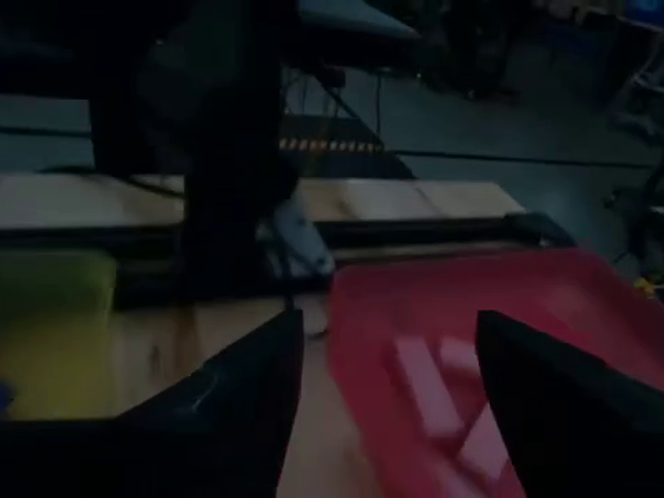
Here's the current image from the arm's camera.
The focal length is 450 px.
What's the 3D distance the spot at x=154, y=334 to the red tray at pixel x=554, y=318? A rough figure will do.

roughly 324 mm

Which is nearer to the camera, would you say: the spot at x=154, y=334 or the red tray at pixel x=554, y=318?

the spot at x=154, y=334

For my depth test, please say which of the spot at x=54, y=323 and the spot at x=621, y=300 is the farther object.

the spot at x=621, y=300

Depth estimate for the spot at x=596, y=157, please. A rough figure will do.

roughly 3440 mm

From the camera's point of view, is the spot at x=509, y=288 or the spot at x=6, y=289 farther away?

the spot at x=509, y=288

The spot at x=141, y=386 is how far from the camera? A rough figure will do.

roughly 263 mm

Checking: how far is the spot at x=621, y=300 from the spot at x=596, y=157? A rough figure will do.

roughly 3684 mm

